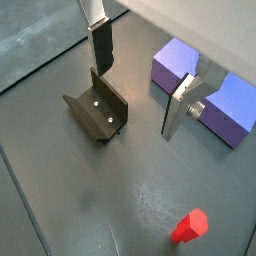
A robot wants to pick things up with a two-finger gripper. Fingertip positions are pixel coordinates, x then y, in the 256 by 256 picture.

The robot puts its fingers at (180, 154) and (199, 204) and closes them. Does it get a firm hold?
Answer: No

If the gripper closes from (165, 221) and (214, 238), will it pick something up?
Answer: Yes

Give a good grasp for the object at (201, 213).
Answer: [[180, 206], [199, 250]]

